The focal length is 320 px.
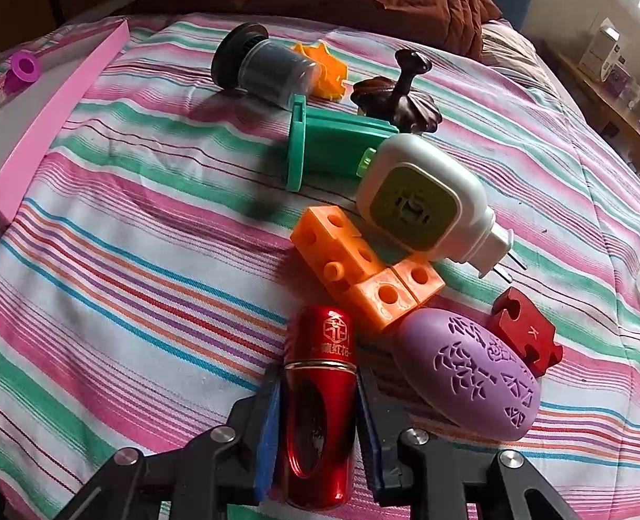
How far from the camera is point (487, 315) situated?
14.9 centimetres

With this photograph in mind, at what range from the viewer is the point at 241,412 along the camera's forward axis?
0.085m

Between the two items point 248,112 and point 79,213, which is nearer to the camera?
point 79,213

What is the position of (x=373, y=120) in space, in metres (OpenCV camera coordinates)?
(0.030, -0.078, 0.167)

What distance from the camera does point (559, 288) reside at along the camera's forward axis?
0.168m

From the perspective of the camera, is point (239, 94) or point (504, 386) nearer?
point (504, 386)

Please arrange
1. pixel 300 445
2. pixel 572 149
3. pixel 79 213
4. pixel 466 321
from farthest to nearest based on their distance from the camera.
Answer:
pixel 572 149, pixel 79 213, pixel 466 321, pixel 300 445

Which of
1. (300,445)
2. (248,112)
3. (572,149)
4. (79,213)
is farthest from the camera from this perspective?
(572,149)

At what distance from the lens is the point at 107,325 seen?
0.114 m

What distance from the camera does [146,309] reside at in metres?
0.121

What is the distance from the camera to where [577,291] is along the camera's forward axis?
169 mm

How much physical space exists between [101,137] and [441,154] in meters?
0.213

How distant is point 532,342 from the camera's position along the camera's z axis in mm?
127

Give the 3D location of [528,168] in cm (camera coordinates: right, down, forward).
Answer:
(18.3, -8.5, 23.2)

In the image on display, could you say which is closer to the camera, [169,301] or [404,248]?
[169,301]

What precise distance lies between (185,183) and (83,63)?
0.618 feet

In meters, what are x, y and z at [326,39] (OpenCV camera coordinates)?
(0.008, -0.237, 0.285)

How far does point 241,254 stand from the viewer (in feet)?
0.475

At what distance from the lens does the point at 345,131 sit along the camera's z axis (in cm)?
15.7

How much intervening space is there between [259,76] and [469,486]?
0.236 m

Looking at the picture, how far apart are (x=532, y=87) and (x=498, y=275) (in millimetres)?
402

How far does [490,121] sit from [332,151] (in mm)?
204

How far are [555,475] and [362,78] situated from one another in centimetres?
32.3
